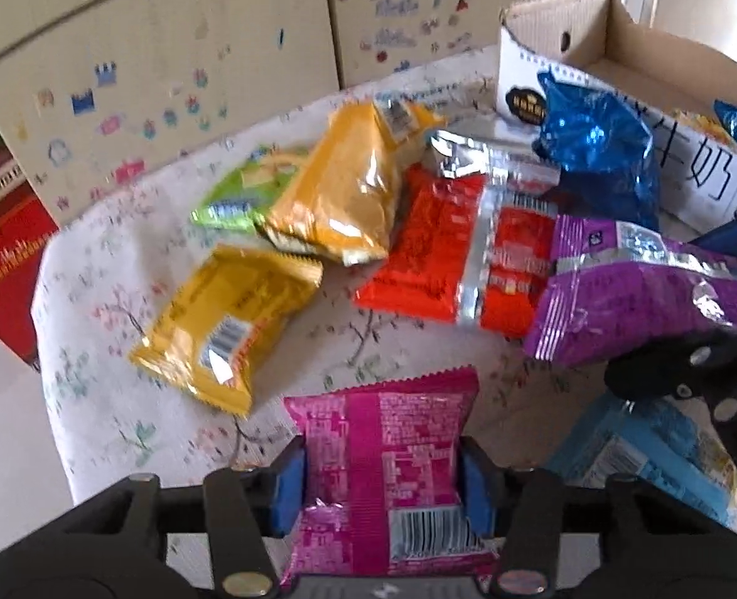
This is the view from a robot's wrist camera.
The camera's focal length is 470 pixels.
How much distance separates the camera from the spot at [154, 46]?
11 inches.
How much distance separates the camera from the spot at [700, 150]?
8 inches.
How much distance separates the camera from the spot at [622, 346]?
5 inches.
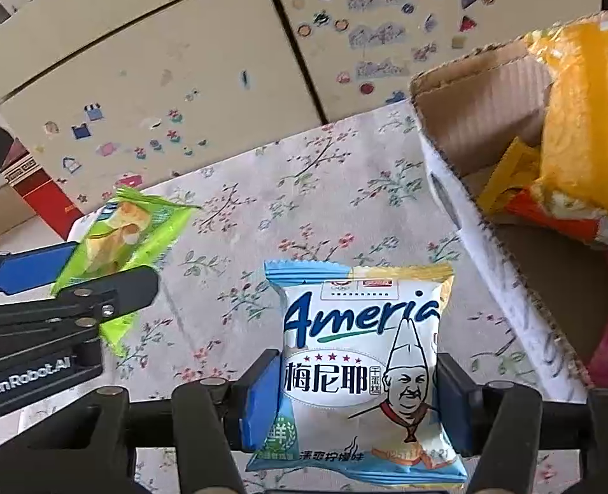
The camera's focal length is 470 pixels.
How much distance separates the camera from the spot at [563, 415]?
3 inches.
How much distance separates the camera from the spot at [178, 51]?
13 inches.
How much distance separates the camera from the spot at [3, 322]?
5 inches.
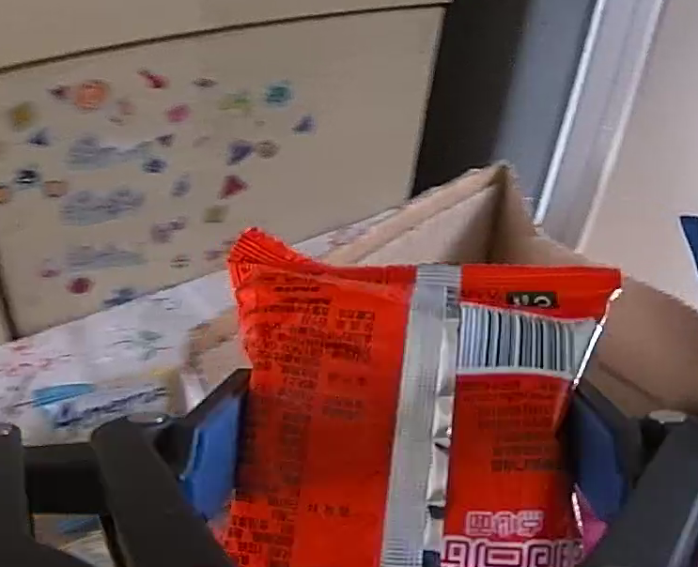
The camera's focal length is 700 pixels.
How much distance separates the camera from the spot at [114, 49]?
11 inches.
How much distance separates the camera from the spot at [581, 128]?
16 inches.
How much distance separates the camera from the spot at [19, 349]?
14 inches.
